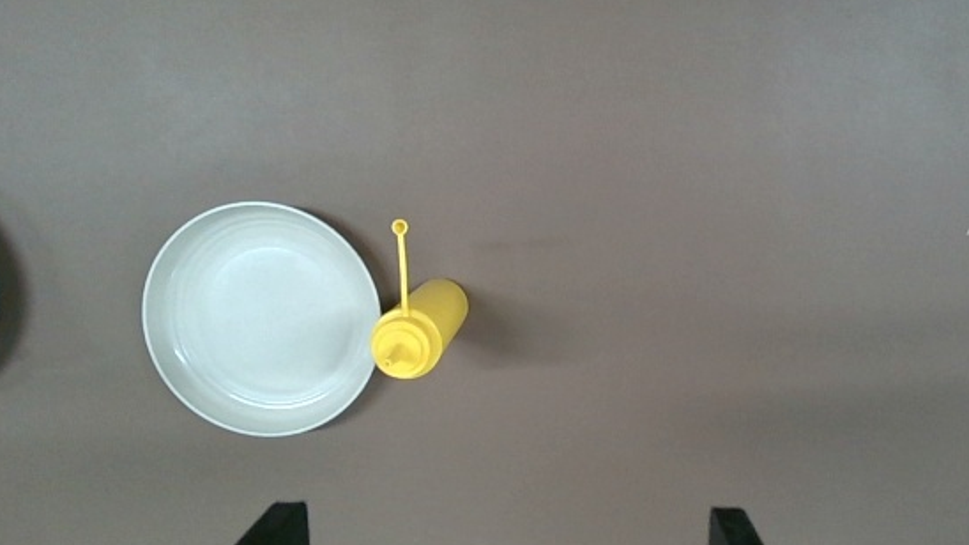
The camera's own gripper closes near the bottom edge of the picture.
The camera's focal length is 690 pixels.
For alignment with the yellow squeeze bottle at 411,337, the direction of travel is left.
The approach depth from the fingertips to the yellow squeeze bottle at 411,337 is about 0.27m.
